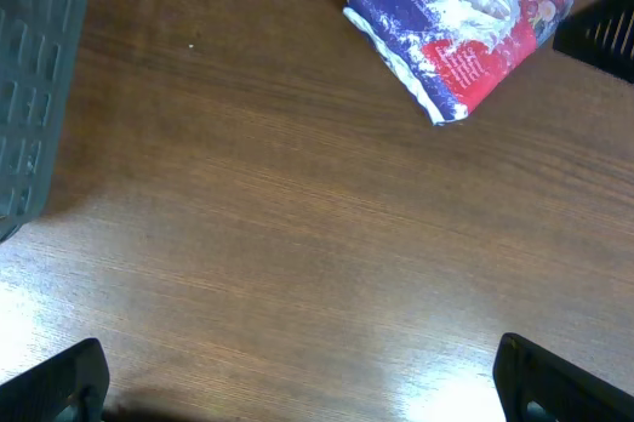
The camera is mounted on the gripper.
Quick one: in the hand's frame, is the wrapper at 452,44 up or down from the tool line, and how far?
Up: 0.061 m
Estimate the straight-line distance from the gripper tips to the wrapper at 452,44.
Around 0.275 m
